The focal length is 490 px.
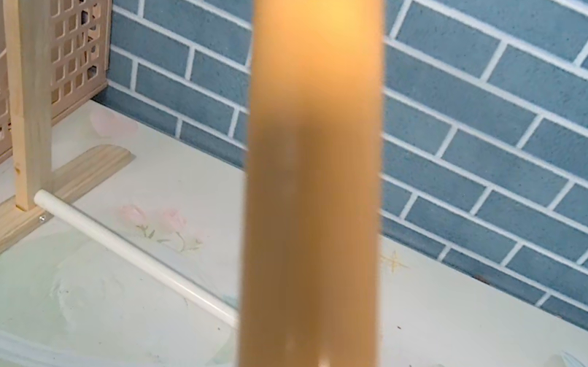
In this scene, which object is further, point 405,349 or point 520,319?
point 520,319

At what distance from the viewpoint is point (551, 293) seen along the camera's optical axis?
1.890 feet

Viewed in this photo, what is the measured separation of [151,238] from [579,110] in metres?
0.41

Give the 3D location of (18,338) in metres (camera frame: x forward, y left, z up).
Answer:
(0.325, 0.194, -0.102)

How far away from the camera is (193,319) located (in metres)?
0.39

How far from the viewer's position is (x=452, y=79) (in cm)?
49.4

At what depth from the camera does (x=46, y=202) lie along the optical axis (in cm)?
40.3

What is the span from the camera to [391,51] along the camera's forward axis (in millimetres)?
498

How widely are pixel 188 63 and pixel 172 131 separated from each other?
0.283 ft

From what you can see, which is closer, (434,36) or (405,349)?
(405,349)

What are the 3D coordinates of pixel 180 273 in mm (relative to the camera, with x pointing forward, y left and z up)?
(414, 98, -74)

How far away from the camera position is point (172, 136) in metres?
0.61

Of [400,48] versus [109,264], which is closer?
[109,264]

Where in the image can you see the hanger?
(308, 174)

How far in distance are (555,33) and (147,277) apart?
15.80 inches

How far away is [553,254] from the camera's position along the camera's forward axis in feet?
1.81

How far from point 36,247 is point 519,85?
44.8 centimetres

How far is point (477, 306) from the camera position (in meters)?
0.53
